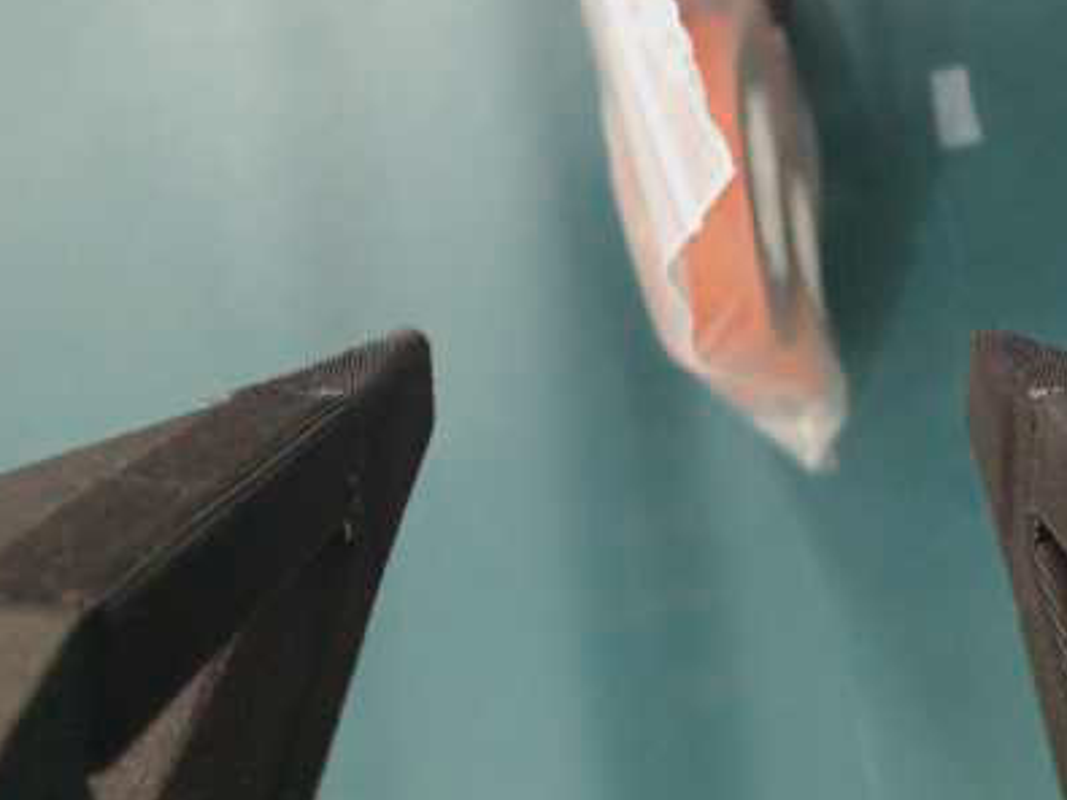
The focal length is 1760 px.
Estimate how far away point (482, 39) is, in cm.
42.1
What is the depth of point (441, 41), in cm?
42.2
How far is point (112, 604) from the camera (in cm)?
9.7
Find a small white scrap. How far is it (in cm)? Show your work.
Location: (954, 106)
Opposite edges: (947, 69), (963, 148)
Apparent size = √((963 - 947)² + (148 - 69)²) = 81 px
Actual size ≈ 1.9 cm
Depth = focal length × actual size / apparent size = 1760 × 1.9 / 81 = 41.3 cm
